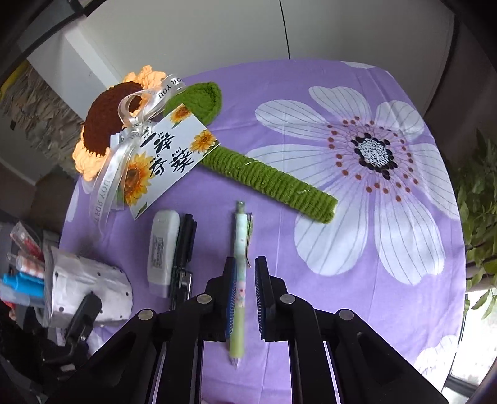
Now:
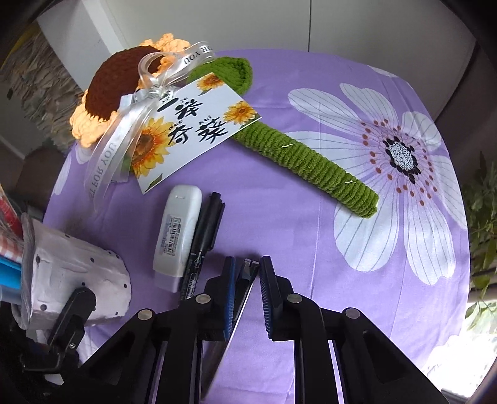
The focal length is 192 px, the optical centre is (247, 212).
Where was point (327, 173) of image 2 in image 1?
[280, 186]
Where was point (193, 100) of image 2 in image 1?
[167, 134]
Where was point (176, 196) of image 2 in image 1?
[158, 219]
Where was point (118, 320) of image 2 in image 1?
[123, 323]
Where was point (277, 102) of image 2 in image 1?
[244, 120]
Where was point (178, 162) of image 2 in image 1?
[158, 192]
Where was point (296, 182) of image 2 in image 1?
[258, 197]
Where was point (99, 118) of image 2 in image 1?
[97, 154]
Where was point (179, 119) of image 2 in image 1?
[157, 153]
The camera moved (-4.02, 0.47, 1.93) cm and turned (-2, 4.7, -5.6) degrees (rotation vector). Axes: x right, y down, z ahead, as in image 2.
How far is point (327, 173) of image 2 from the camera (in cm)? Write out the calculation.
In image 1: (280, 186)
Lens distortion: too large to triangulate
Estimated depth ≈ 12.2 cm
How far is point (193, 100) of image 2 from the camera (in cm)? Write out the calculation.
In image 1: (167, 134)
Lens distortion: too large to triangulate
Estimated depth ≈ 14.6 cm
